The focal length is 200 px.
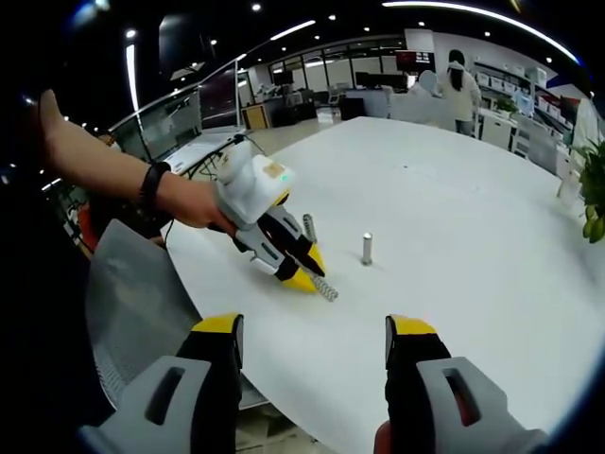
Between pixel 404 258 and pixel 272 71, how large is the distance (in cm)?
647.3

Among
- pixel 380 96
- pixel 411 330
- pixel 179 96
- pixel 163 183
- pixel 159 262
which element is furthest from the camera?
pixel 179 96

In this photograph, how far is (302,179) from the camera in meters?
0.534

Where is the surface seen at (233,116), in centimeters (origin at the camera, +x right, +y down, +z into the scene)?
(-23.3, -35.0, 51.0)

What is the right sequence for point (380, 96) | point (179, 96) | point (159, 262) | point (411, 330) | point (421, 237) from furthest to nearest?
point (179, 96)
point (380, 96)
point (159, 262)
point (421, 237)
point (411, 330)

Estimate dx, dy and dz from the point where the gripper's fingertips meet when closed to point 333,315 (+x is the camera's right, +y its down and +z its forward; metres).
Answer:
(0.026, 0.048, 0.118)

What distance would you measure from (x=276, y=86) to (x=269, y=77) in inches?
35.82

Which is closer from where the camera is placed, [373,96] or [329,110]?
[373,96]

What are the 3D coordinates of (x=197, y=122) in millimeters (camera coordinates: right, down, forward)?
(-3259, -3133, 4484)

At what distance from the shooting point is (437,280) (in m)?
0.243

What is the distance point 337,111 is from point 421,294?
5358mm

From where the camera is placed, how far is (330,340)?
0.219m

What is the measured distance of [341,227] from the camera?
364 mm

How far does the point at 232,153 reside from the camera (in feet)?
0.536

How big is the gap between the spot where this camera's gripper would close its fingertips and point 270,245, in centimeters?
13.1

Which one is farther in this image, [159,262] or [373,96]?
[373,96]

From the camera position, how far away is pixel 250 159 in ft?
0.562

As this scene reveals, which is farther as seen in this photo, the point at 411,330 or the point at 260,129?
the point at 260,129

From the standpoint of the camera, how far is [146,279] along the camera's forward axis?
29.7cm

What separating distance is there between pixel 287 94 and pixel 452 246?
5.464m

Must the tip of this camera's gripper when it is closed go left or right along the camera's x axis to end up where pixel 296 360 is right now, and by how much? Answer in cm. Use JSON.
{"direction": "left", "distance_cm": 2.1}

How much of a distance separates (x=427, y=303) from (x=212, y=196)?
0.304m

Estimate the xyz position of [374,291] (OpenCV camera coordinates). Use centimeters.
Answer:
(8.9, 8.3, 25.6)

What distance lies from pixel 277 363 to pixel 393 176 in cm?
47.7

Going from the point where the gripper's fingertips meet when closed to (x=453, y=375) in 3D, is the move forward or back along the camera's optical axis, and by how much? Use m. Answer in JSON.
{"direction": "back", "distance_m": 0.084}

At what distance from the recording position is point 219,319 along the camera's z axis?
93 mm

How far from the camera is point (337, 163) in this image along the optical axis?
1.886 feet
